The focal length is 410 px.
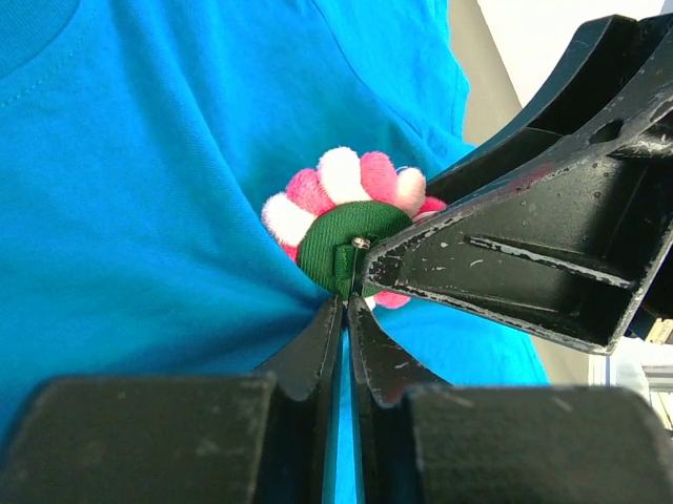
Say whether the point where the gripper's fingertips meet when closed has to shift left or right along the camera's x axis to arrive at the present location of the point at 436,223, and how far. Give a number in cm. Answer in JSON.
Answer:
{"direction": "right", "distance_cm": 2.7}

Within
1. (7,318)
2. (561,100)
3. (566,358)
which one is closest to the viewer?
(7,318)

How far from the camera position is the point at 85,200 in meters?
0.107

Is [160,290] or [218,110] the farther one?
[218,110]

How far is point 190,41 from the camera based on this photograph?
0.139 metres

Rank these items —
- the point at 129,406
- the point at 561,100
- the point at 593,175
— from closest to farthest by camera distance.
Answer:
the point at 129,406, the point at 593,175, the point at 561,100

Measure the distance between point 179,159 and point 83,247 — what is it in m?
0.040

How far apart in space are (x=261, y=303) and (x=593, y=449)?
0.117 meters

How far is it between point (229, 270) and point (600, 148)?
0.370 feet

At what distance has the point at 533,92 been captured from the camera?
0.433m

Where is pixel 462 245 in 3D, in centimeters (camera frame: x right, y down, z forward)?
(3.7, -0.2, 12.7)

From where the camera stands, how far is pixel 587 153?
4.21 inches

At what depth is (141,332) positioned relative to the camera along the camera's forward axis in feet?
0.367

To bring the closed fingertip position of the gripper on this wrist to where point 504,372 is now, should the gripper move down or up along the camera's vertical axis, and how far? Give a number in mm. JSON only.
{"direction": "down", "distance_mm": 64}

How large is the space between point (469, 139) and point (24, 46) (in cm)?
27.7

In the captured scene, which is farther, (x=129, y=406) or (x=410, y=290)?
(x=410, y=290)

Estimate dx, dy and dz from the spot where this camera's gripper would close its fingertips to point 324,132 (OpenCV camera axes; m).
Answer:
(-0.009, -0.073, 0.034)

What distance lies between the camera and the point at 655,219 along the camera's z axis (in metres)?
0.112

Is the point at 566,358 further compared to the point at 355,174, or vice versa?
the point at 566,358

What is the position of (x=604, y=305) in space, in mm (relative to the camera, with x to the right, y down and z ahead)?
(81, 16, 126)

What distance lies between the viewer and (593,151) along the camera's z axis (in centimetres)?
10.6

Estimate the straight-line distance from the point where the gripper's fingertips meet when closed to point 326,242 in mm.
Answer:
26

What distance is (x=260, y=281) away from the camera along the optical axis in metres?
0.138

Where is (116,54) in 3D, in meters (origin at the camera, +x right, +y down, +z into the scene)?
(-0.066, -0.058, 0.119)

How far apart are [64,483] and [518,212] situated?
0.122 metres

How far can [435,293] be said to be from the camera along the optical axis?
132mm

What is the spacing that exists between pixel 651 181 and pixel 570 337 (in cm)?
5.1
